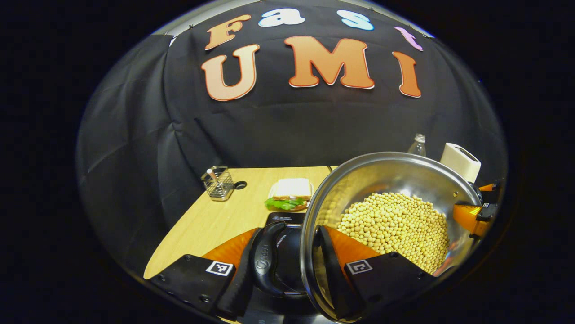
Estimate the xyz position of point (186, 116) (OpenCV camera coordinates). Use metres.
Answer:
(-0.525, -0.270, 0.574)

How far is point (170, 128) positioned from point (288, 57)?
679 millimetres

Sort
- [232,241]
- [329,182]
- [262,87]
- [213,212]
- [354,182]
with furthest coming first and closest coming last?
1. [262,87]
2. [213,212]
3. [354,182]
4. [329,182]
5. [232,241]

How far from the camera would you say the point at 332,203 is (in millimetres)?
169

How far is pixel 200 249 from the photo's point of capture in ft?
0.82

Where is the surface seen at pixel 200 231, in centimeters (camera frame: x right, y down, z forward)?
(-25.0, 22.5, 31.1)

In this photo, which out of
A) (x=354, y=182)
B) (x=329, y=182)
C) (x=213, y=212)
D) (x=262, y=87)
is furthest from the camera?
(x=262, y=87)

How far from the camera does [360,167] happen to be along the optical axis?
0.587 feet

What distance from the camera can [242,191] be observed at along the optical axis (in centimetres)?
49.4

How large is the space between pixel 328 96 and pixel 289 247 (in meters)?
0.59

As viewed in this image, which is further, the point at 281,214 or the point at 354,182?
the point at 281,214

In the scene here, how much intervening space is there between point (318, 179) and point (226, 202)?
34.3 cm

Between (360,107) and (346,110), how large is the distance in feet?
0.23

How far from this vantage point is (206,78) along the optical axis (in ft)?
1.59

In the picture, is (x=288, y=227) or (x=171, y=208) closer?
(x=288, y=227)

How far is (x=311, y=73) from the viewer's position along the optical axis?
0.47 metres

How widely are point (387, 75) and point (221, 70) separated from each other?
734 millimetres

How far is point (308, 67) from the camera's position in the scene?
452 millimetres

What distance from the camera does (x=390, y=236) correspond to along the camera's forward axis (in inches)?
5.06

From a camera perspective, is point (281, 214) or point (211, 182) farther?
point (211, 182)

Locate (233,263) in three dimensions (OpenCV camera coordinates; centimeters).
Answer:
(-3.5, 7.5, 6.8)

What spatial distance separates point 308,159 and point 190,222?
57.9cm

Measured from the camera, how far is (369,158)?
182 millimetres
